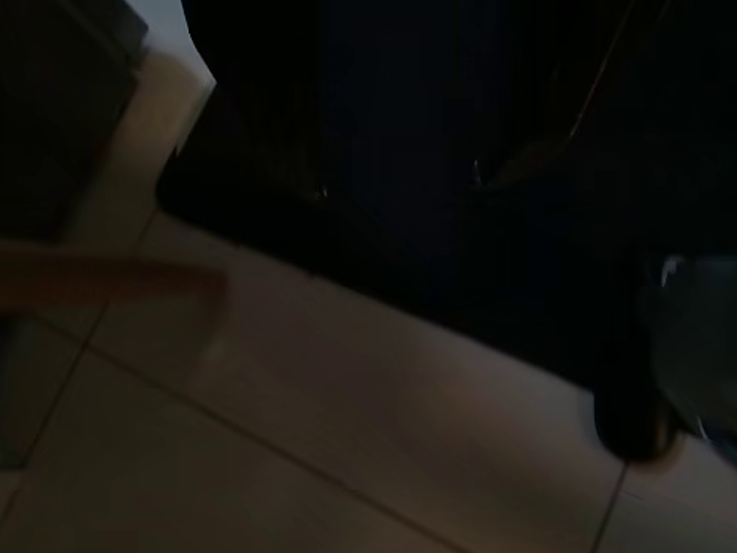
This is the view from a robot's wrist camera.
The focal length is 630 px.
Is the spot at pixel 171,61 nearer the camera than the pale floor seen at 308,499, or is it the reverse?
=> The pale floor seen at 308,499
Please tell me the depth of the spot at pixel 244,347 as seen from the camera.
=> About 66.3 cm
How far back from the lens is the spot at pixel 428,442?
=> About 59.1 cm
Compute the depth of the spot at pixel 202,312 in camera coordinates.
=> About 68.8 cm
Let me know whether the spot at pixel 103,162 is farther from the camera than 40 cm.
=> Yes
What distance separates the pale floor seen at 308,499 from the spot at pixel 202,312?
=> About 23.0 cm
